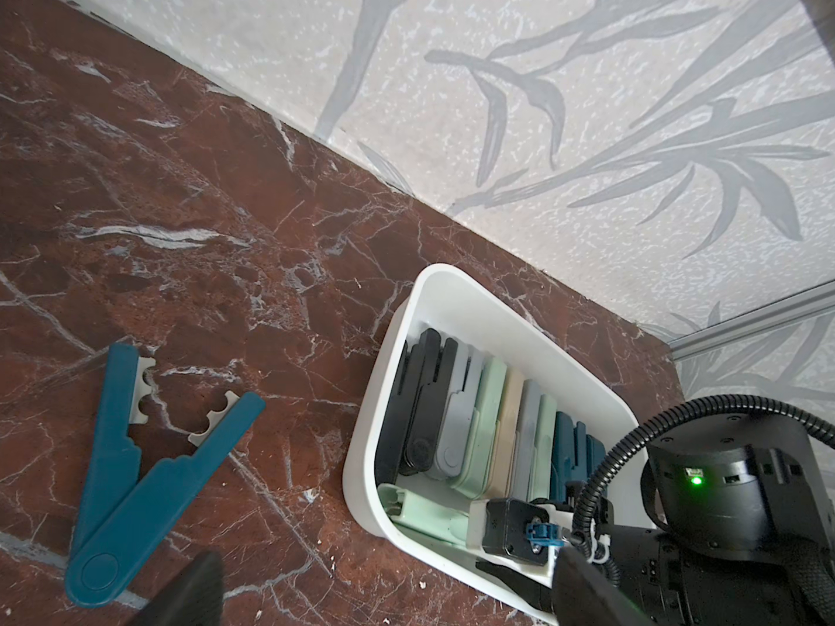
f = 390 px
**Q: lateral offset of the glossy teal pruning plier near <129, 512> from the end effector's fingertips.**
My estimate is 5.8 inches left.

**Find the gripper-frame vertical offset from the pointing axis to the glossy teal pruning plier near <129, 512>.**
Shift 3.6 inches down.

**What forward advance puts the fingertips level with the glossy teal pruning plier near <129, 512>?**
That'd be 3.9 inches.

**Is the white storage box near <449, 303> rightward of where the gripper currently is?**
yep

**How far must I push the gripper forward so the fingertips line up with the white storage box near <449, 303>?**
The white storage box near <449, 303>: 13.2 inches.

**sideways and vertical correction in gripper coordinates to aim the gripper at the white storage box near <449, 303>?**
Go 2.7 inches right and 2.4 inches down.

